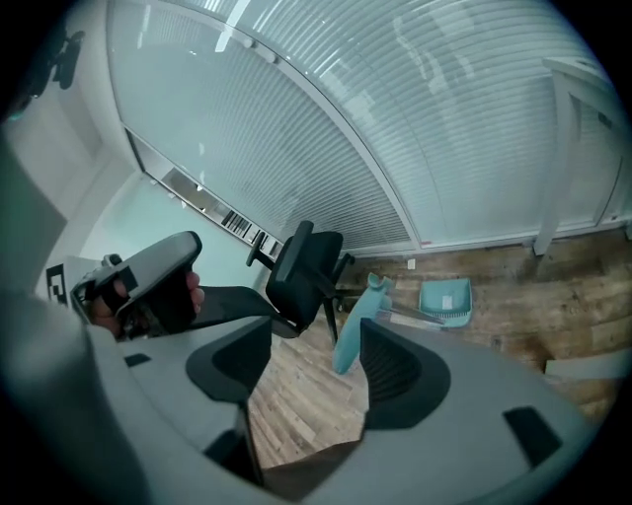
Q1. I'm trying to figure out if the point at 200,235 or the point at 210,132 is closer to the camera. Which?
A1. point at 210,132

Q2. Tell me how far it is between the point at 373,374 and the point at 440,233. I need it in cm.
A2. 76.9

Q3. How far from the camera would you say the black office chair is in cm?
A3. 52.7

